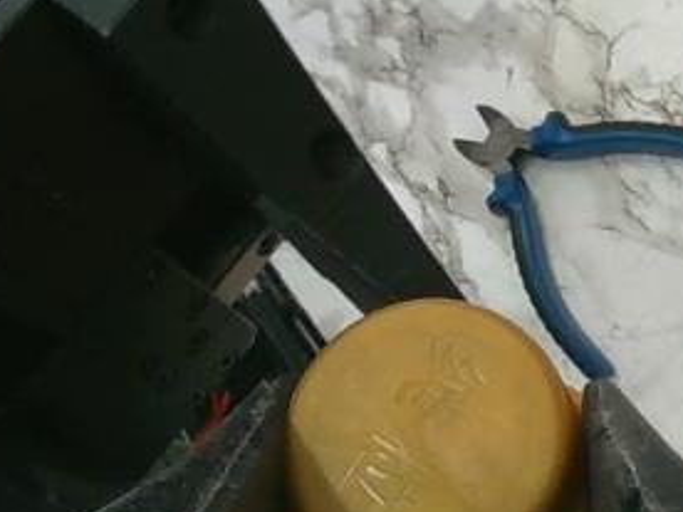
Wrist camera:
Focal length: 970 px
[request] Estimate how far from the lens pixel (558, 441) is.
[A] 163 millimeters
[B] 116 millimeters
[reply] B
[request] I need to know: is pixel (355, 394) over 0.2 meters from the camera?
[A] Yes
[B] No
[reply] B
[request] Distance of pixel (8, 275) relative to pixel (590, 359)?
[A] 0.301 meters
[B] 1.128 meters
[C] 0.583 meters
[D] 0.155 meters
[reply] A
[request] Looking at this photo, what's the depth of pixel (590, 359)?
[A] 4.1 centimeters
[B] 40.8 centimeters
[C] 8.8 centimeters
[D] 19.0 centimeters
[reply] B
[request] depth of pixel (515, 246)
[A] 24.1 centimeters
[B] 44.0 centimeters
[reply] B
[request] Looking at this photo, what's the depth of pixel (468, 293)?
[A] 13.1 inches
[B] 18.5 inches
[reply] B
